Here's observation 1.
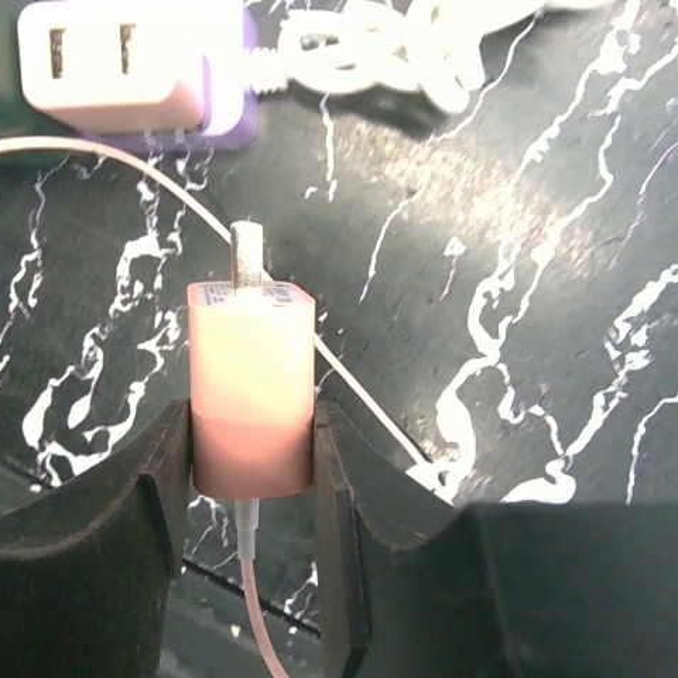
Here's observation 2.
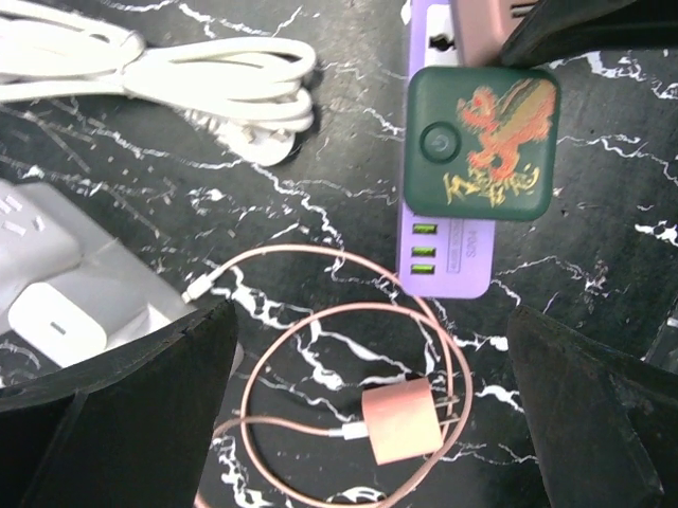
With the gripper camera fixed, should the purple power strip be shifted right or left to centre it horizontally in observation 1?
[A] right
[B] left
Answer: A
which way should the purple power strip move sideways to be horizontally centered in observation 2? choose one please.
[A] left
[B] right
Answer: A
